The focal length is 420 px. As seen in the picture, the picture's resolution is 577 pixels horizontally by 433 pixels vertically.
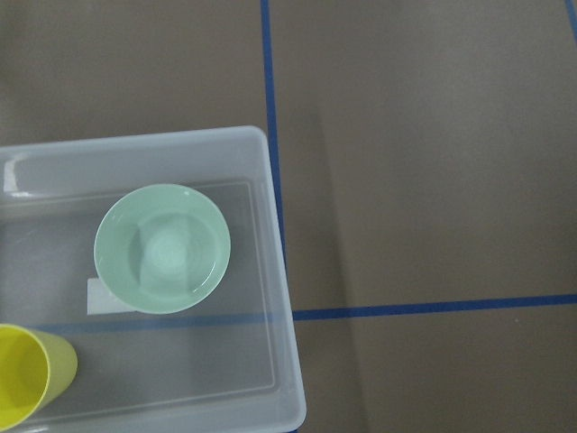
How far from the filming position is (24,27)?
1.531 feet

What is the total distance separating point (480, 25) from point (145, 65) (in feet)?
1.34

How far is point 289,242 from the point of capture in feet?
1.42

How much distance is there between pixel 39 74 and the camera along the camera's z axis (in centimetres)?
45.5

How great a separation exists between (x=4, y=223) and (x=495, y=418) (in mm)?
520

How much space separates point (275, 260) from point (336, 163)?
15.8 centimetres

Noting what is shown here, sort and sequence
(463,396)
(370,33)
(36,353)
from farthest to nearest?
(370,33), (463,396), (36,353)

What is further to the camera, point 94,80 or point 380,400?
point 94,80

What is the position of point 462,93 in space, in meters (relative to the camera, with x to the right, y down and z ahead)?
(0.204, -0.148, 0.494)

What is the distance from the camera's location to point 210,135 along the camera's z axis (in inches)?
13.88

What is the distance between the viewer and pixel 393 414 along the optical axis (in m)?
0.40

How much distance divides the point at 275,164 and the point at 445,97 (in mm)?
218

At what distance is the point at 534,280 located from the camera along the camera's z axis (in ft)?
1.46

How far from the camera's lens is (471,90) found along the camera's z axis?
19.53 inches

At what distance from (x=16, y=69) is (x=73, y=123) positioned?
9.1 centimetres

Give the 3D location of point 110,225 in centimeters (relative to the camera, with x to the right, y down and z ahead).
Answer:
(-16.7, 0.6, 39.2)

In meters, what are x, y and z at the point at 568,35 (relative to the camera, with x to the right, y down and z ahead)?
(0.355, -0.233, 0.529)

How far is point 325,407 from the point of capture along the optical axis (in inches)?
15.65

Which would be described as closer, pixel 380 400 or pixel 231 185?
pixel 380 400

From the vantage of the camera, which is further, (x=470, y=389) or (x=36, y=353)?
(x=470, y=389)

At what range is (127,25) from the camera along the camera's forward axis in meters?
0.48

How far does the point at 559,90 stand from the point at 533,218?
0.563 feet

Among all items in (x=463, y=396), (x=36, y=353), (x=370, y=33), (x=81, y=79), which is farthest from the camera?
(x=370, y=33)
